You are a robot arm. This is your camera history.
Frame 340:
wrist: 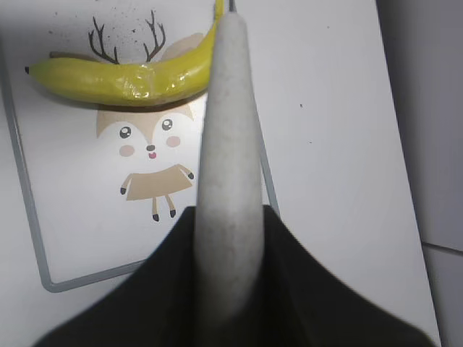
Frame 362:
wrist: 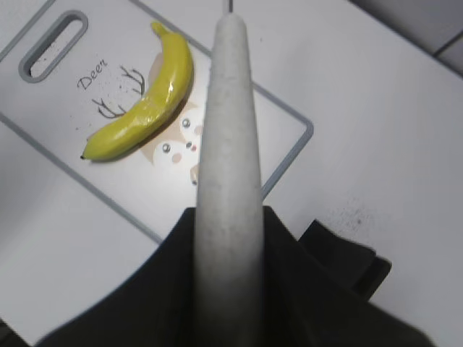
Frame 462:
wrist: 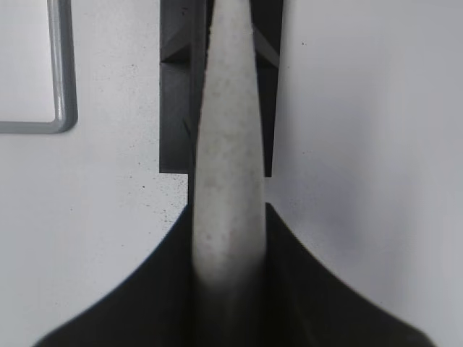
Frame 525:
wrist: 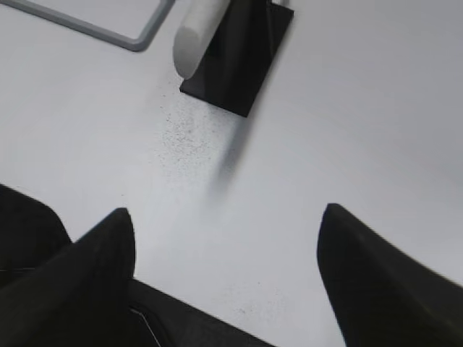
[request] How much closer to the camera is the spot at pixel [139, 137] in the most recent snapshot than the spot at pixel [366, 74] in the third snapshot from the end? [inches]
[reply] 2.4 inches.
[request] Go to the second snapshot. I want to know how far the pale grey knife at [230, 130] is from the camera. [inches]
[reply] 3.9 inches.
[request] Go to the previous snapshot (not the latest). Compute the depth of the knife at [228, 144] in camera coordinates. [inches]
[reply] 3.1 inches.
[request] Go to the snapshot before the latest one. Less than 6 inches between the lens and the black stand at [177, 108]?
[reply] No.
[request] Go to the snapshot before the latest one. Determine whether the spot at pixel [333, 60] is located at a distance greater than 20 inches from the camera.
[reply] No.
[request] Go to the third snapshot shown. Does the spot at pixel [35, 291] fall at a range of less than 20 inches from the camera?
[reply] Yes.
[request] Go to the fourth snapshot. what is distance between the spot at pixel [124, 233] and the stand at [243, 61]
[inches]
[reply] 12.0 inches.
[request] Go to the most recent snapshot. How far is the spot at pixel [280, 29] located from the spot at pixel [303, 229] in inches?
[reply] 9.2 inches.
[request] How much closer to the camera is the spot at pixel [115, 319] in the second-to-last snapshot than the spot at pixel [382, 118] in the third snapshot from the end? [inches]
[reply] 13.8 inches.
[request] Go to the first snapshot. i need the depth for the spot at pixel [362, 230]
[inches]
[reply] 14.7 inches.
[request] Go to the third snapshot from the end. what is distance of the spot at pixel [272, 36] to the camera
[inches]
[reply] 17.1 inches.
